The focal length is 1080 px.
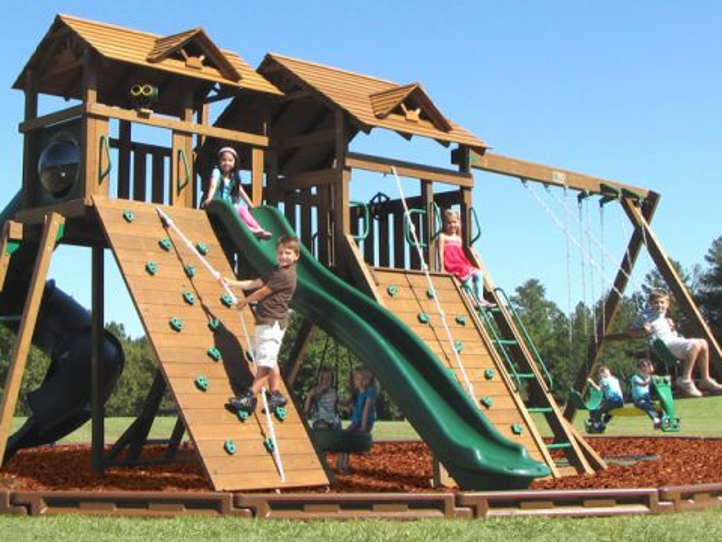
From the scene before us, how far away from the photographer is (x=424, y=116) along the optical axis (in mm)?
16188

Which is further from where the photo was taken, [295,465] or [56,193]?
[56,193]

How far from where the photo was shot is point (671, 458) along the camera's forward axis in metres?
16.8

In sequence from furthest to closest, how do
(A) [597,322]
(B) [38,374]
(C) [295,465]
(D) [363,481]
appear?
(B) [38,374] > (A) [597,322] > (D) [363,481] > (C) [295,465]

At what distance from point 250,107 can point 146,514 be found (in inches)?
313

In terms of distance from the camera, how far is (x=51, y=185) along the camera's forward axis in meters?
13.8

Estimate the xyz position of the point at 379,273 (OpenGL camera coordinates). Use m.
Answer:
(0.25, -0.03, -14.36)

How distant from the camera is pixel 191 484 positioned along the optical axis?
13.1 m

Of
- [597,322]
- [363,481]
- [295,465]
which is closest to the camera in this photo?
[295,465]

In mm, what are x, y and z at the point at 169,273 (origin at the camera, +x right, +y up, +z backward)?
(-2246, -26, -12605)

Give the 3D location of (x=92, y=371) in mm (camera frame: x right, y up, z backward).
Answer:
(-3612, -1346, -14474)

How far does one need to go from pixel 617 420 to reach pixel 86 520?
2939 cm

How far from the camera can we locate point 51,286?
15973 mm

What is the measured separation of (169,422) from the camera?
40.4 metres

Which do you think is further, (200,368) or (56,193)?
(56,193)

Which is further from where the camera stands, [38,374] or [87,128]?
[38,374]

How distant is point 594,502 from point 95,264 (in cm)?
789

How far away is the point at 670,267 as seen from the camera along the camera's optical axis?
19040 mm

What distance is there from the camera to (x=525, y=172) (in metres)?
17.5

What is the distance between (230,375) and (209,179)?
4248 mm

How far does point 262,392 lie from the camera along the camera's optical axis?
38.6 feet

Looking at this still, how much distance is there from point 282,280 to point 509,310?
187 inches

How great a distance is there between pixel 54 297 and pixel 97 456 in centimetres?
267
